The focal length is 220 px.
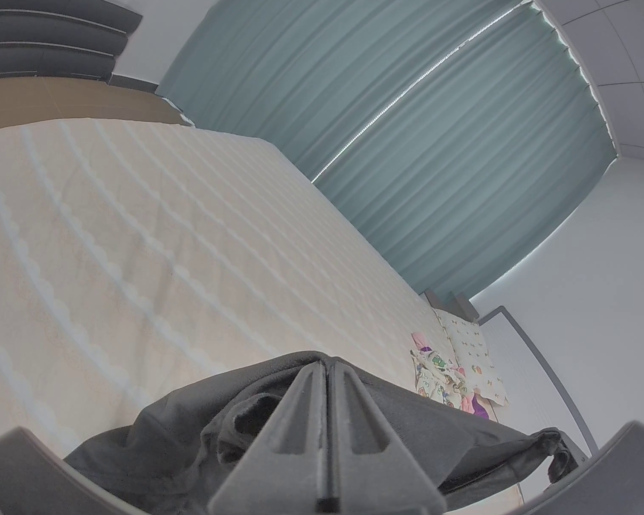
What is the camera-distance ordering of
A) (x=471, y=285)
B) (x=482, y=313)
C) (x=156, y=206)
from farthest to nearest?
1. (x=471, y=285)
2. (x=482, y=313)
3. (x=156, y=206)

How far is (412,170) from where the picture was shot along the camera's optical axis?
143.5 centimetres

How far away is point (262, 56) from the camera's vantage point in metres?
1.242

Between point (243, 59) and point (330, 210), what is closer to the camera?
point (330, 210)

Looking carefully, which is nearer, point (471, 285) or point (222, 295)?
point (222, 295)

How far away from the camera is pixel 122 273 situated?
0.672 feet

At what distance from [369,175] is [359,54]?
2.839 ft

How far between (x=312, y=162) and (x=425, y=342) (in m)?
1.345

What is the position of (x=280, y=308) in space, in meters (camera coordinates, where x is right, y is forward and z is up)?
(-0.073, 0.382, -0.091)

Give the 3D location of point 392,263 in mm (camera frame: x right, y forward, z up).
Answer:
(574, 1753, -48)

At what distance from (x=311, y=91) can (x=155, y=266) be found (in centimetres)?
159.3

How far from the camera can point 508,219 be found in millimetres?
1443

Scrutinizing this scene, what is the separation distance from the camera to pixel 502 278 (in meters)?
1.608

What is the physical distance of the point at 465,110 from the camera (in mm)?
1186

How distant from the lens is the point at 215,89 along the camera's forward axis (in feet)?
4.540

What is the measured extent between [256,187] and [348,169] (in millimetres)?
1034

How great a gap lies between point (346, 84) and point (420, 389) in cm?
171.6

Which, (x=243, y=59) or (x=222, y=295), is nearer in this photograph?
(x=222, y=295)

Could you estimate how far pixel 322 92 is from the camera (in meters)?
1.308

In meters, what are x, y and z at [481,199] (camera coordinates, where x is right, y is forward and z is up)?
(1.216, 1.424, 0.438)

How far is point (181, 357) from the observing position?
0.206 metres

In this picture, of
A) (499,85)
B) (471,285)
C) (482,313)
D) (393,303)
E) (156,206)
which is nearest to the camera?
(156,206)

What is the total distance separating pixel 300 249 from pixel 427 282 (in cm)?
157.1
